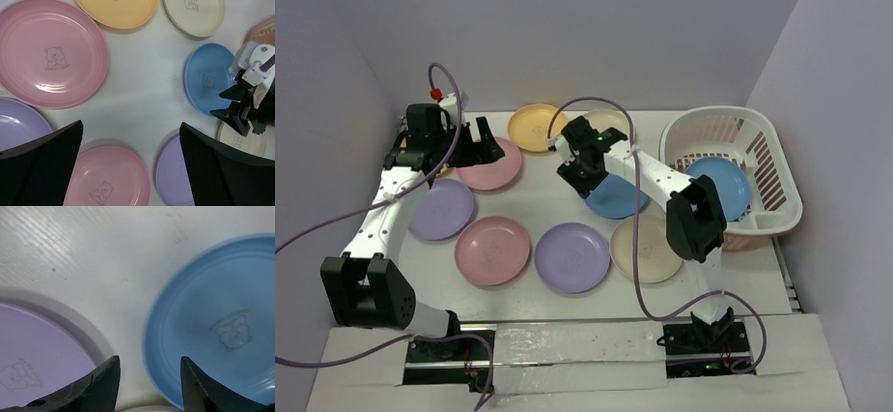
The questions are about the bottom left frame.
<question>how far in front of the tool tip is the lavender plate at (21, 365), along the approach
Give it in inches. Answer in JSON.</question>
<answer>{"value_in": 2}</answer>
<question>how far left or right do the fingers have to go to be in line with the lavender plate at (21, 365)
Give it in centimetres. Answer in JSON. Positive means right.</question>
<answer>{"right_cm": -14}</answer>
